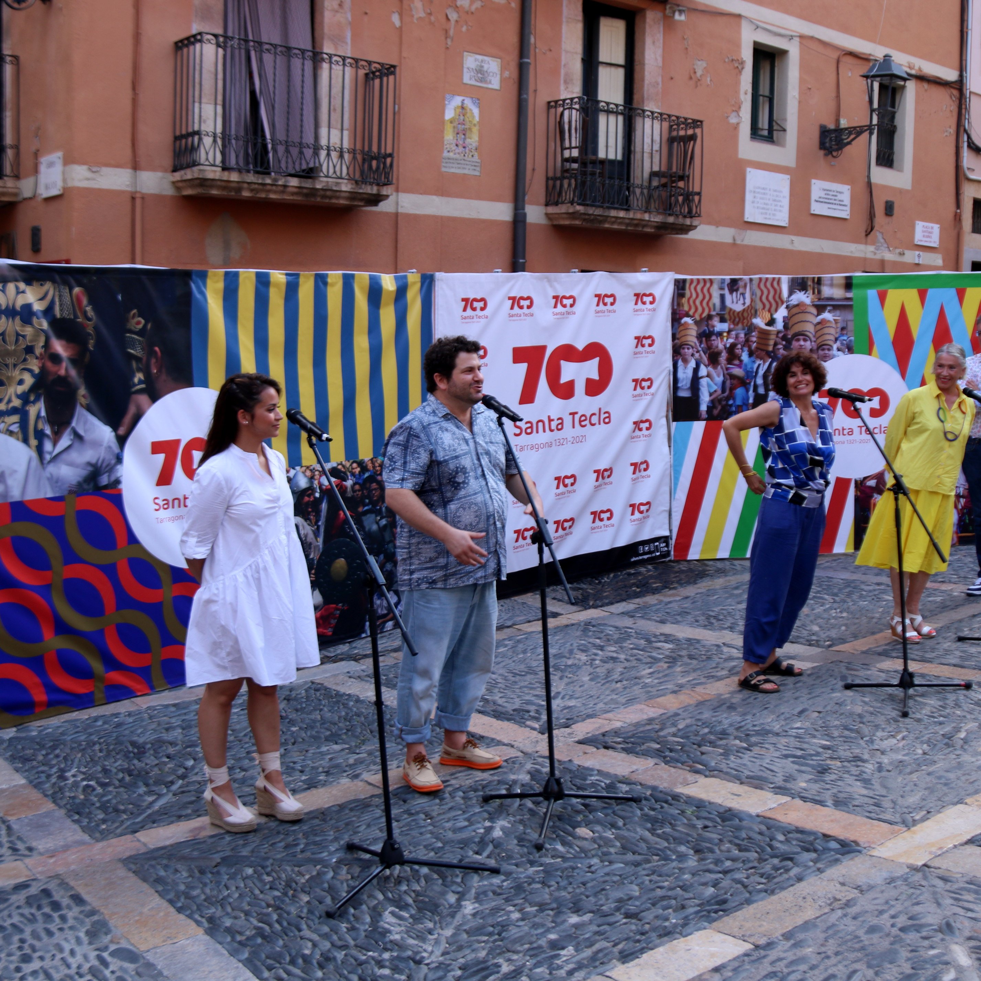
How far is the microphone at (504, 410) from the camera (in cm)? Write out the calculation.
Opposite edges: (482, 394), (520, 422)
True size across the view ≈ 16.2 cm
Apparent size = √((520 - 482)² + (422 - 394)²) = 47 px
Focal length ≈ 1200 px
Distance = focal length × true size / apparent size = 1200 × 16.2 / 47 = 413.6 cm
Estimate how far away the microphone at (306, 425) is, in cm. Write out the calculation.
Opposite edges: (287, 409), (327, 442)
True size across the view ≈ 16.3 cm
Apparent size = √((327 - 287)² + (442 - 409)²) = 52 px
Distance = focal length × true size / apparent size = 1200 × 16.3 / 52 = 376.2 cm
